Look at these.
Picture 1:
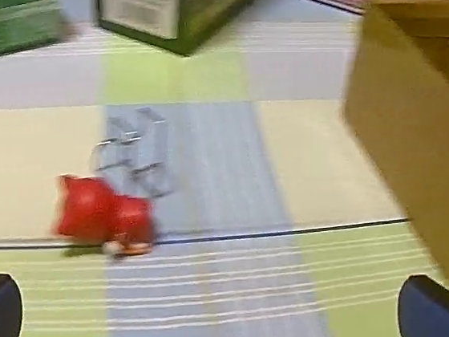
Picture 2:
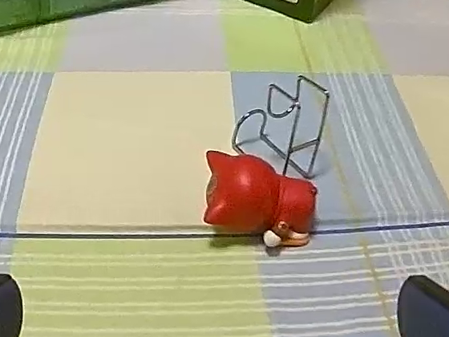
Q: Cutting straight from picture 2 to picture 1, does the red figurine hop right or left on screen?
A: left
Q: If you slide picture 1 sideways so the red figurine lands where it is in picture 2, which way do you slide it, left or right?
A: right
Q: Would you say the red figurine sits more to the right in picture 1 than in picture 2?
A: no
